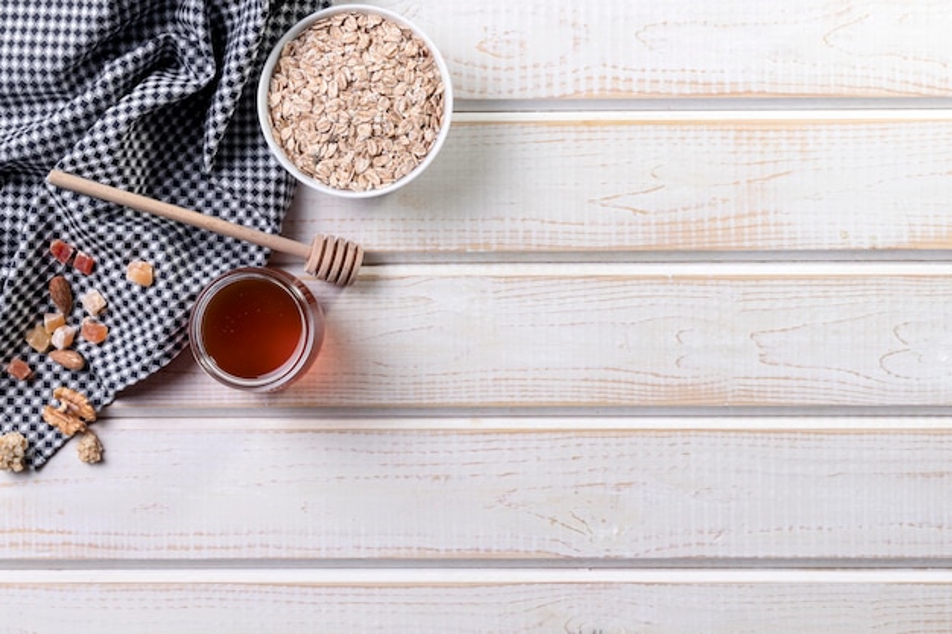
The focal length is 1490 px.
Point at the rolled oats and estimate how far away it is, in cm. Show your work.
Position in the image: (356, 101)
Edge pixels: (345, 189), (367, 14)
Size in the image = √((367 − 345)² + (189 − 14)²) = 176 px
Real size ≈ 9.0 cm
Distance from the camera = focal length × real size / size in the image = 1490 × 9.0 / 176 = 76.2 cm
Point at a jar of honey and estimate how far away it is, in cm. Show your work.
Position in the image: (256, 329)
Edge pixels: (189, 332), (323, 326)
Size in the image = √((323 − 189)² + (332 − 326)²) = 134 px
Real size ≈ 6.9 cm
Distance from the camera = focal length × real size / size in the image = 1490 × 6.9 / 134 = 76.7 cm
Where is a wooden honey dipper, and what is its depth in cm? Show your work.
Position in the image: (317, 253)
Edge pixels: (49, 177), (359, 268)
Size in the image = √((359 − 49)² + (268 − 177)²) = 323 px
Real size ≈ 16.6 cm
Distance from the camera = focal length × real size / size in the image = 1490 × 16.6 / 323 = 76.6 cm
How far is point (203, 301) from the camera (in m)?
0.761
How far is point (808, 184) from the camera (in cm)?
79.8
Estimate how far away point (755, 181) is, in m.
0.798
